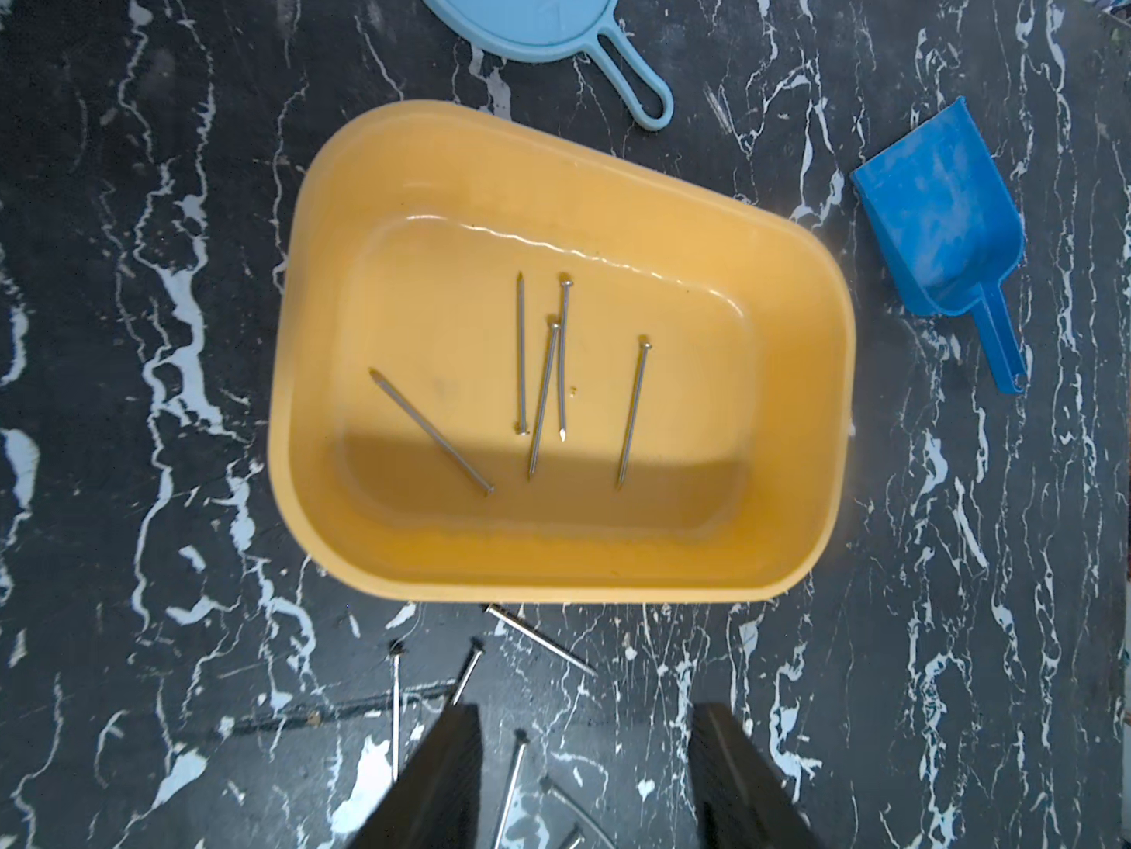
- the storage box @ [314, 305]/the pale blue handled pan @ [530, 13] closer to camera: storage box
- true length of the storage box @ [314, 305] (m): 0.242
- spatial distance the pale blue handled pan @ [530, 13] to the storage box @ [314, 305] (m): 0.175
